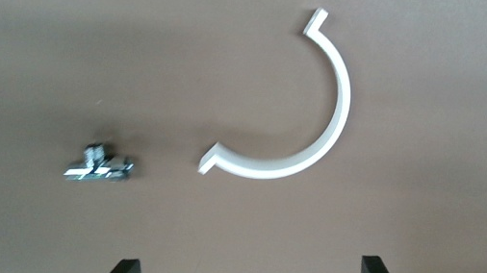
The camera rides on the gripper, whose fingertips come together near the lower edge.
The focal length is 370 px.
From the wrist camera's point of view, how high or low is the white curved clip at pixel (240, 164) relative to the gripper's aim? 0.3 cm up
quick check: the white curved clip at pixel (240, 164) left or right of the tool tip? Left
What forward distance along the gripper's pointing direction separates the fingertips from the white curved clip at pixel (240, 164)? About 21.5 cm
